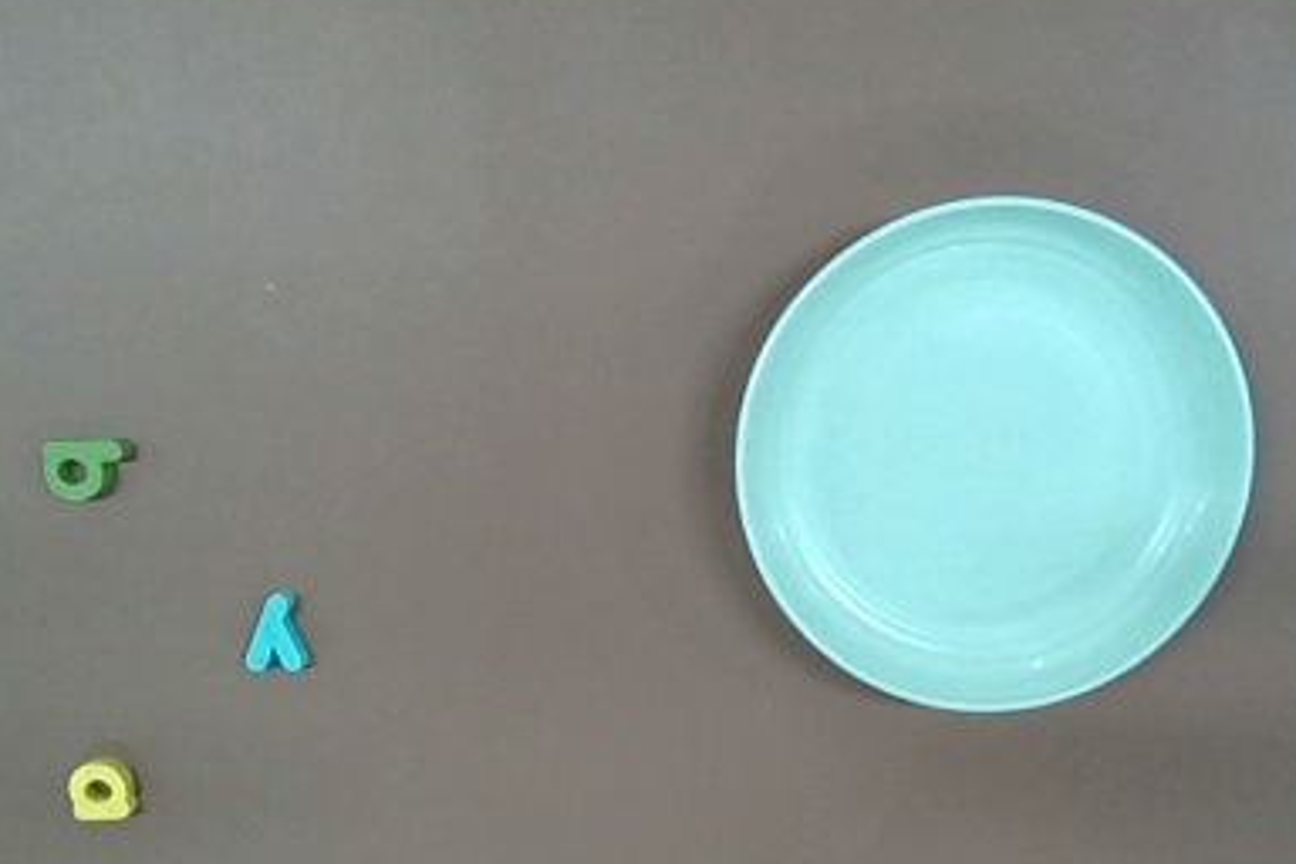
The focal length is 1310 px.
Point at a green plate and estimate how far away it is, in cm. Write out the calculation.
Location: (993, 443)
Edge pixels: (809, 640), (1179, 270)
Size in the image = sqrt((1179 - 809)^2 + (640 - 270)^2) = 523 px
Actual size ≈ 19.9 cm
Distance = focal length * actual size / size in the image = 1310 * 19.9 / 523 = 49.8 cm
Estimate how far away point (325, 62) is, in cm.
49.3
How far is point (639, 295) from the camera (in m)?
0.513
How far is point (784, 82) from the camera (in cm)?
49.6
